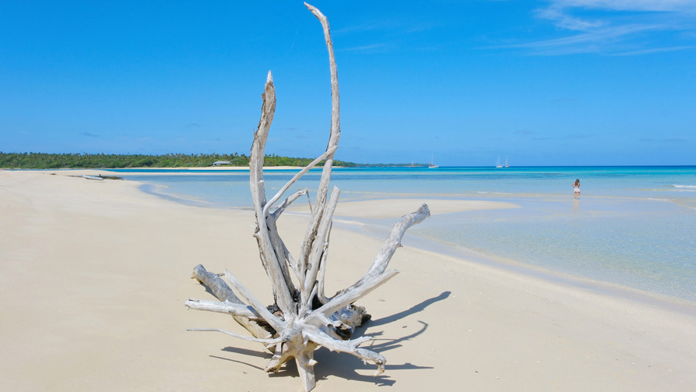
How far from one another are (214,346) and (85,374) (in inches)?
42.3

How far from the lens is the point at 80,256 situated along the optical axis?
653 centimetres

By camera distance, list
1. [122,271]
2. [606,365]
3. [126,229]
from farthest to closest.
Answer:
[126,229], [122,271], [606,365]

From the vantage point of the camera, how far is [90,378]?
3.28 m

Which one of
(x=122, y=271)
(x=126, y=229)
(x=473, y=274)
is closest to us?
(x=122, y=271)

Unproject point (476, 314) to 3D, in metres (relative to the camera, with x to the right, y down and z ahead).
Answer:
(1.57, 1.44, 5.44)

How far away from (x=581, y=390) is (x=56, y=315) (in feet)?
15.7

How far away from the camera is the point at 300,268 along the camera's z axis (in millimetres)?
4285

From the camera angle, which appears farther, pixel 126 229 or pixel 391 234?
pixel 126 229

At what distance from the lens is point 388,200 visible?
76.7 feet

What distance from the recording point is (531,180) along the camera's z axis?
5329 centimetres

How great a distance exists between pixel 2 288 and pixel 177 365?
2520 mm

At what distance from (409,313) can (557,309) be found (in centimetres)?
196

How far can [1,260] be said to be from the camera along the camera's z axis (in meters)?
5.63

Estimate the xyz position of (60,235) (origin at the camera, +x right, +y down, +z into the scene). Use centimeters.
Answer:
(-511, 71, 781)

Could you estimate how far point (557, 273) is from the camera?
7.96 meters

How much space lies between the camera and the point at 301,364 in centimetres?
352

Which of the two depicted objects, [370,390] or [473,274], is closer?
[370,390]

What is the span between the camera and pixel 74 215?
1072 cm

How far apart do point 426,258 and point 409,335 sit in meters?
4.03

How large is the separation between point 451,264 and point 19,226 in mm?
8064

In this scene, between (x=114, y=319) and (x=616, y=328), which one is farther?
(x=616, y=328)

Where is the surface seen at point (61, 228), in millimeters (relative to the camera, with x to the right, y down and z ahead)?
(-5562, 635, 8522)
